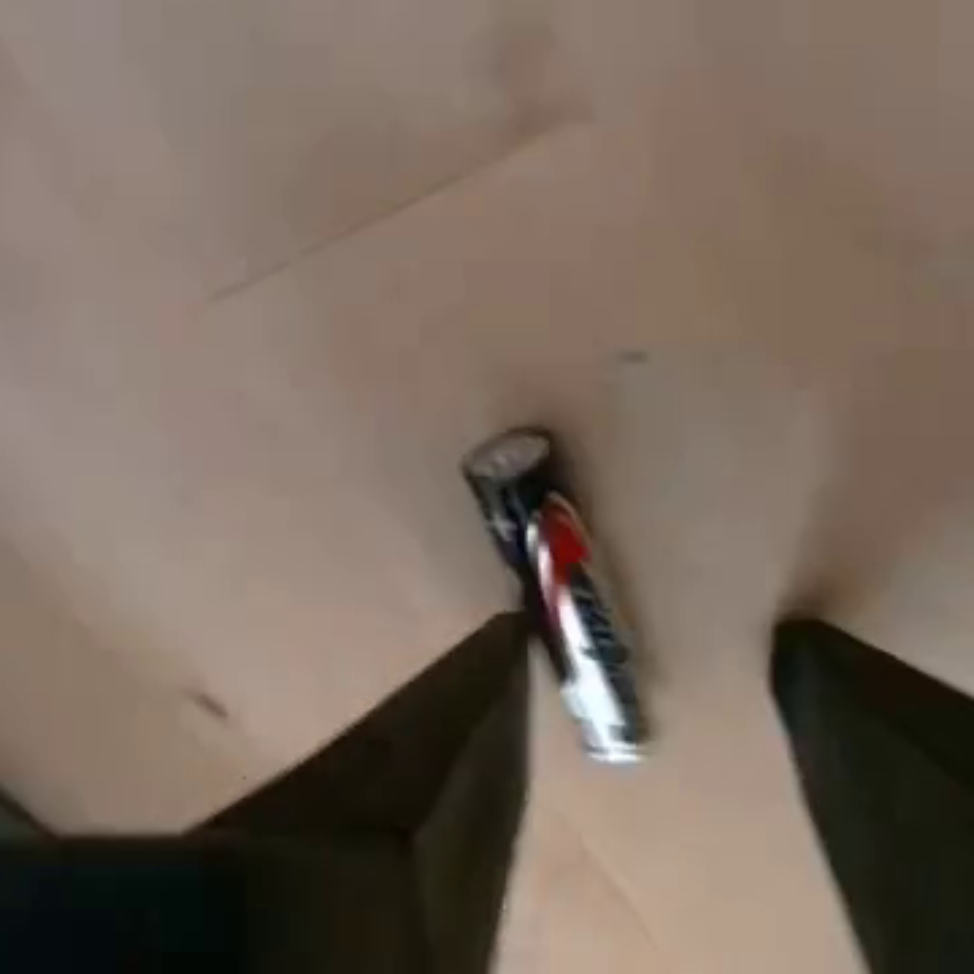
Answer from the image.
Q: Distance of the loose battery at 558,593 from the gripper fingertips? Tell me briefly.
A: The straight-line distance between the gripper tips and the loose battery at 558,593 is 33 mm.
